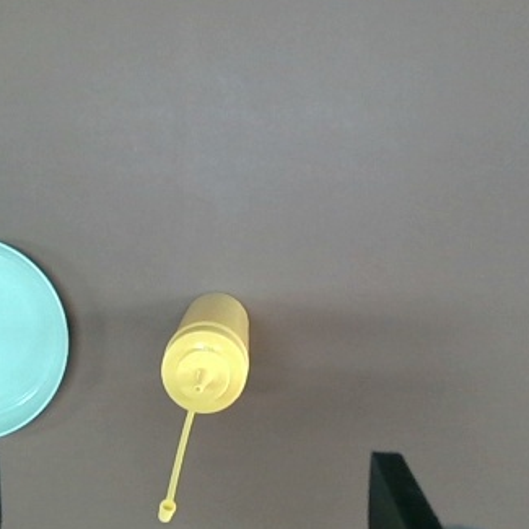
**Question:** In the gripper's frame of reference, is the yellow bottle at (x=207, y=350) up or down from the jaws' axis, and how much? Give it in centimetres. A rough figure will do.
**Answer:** down by 5

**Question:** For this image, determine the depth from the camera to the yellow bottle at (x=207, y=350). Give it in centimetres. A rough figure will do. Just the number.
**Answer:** 44

